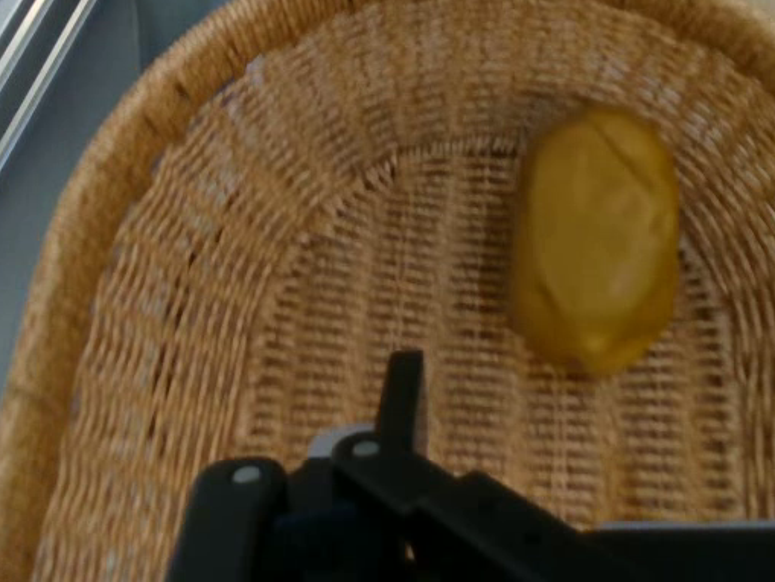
To grasp the potato, what opening width is needed, in centimeters? Tell me briefly. About 5.1 cm, judging by the image.
In the real world, how long is the potato, in centimeters? Tell me briefly. It's about 8.9 cm long.
